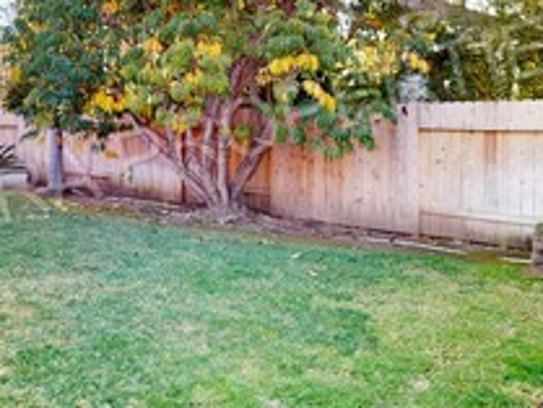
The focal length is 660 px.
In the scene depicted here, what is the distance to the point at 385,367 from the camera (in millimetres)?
4069

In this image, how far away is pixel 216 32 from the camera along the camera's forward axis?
26.8 ft

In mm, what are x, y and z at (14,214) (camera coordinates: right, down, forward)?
(-3896, 168, 9496)

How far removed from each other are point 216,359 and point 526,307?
2.57 m

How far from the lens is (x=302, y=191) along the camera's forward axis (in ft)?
31.8

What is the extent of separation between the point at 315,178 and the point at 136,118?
272 centimetres

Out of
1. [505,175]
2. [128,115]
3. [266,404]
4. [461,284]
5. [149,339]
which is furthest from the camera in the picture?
[128,115]

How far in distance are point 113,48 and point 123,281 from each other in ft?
14.2

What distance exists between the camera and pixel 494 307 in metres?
5.42

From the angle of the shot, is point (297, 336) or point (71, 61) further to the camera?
point (71, 61)

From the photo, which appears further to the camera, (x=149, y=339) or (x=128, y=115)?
(x=128, y=115)

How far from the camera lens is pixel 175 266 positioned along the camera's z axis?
21.2 ft

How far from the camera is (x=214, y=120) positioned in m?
9.42

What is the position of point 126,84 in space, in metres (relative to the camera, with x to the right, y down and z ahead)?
(-2.00, -1.62, 8.65)

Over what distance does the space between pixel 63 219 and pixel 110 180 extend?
3.36m

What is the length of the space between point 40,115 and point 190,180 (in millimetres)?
2582

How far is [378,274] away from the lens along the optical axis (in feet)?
21.0

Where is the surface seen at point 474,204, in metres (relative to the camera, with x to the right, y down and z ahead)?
(2.20, -0.06, 8.26)

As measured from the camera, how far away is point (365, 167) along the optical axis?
9.07 metres

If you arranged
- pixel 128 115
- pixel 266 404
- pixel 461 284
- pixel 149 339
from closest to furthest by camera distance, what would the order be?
pixel 266 404
pixel 149 339
pixel 461 284
pixel 128 115

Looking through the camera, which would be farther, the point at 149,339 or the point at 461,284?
the point at 461,284

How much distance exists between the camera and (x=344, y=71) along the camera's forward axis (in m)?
8.17

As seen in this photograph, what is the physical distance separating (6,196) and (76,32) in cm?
393
